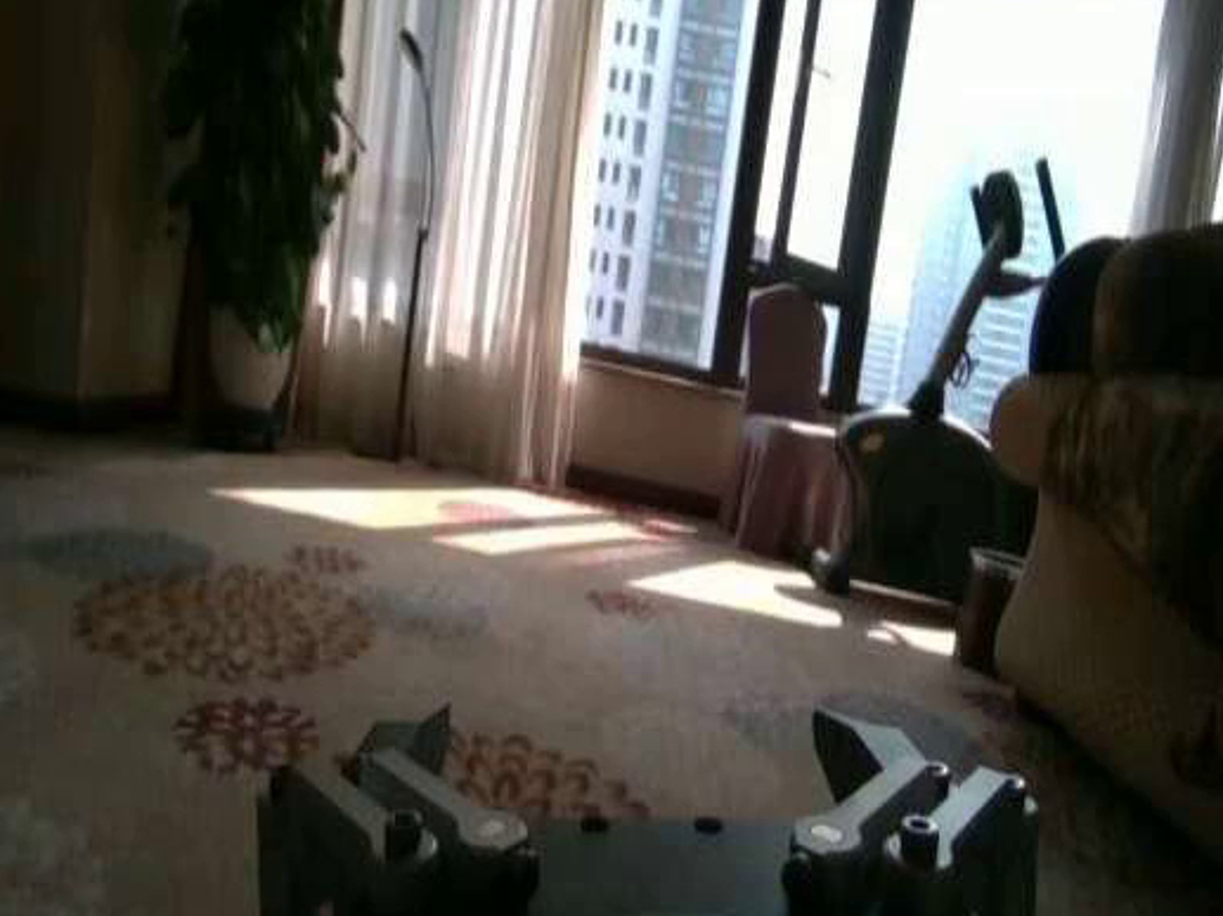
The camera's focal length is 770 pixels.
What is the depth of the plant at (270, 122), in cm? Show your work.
True size ~ 64.7 cm
Edge pixels: (166, 134), (342, 114)
Size in the image = sqrt((342 - 166)**2 + (134 - 114)**2) = 177 px
Distance from the camera = focal length * true size / size in the image = 770 * 64.7 / 177 = 281.5 cm
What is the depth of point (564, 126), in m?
3.548
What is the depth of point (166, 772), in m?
1.064
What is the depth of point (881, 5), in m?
3.681
